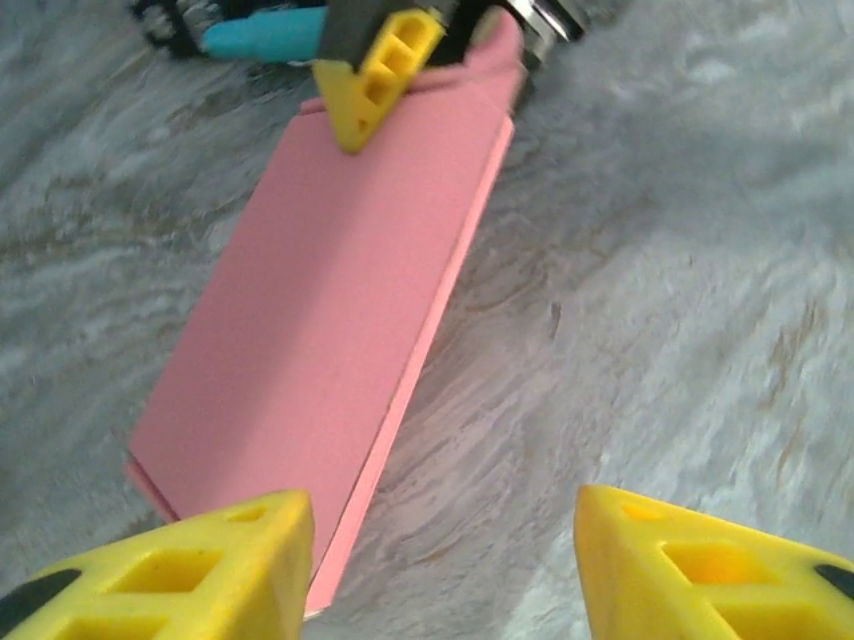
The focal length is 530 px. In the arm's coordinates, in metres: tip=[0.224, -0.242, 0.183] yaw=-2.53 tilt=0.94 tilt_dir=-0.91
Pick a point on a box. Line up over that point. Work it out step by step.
Box: pixel (334, 307)
Where the gripper would land: (468, 570)
Gap right in the picture ≈ -0.044 m
Gap up in the picture ≈ 0.083 m
Picture right, in the arm's axes = (cos(yaw), sin(yaw)) = (cos(-2.53), sin(-2.53)) = (-0.819, -0.574)
Picture up, in the arm's axes = (-sin(yaw), cos(yaw)) = (0.574, -0.819)
Move = gap right × picture right + gap up × picture up = -0.044 × (-0.819, -0.574) + 0.083 × (0.574, -0.819) = (0.084, -0.043) m
Goal = tip + move = (0.224, -0.242) + (0.084, -0.043) = (0.308, -0.285) m
Distance to move = √(0.084² + (-0.043)²) = 0.094 m
Already lined up (within 0.02 m)? 0.094 ≥ 0.02, so no
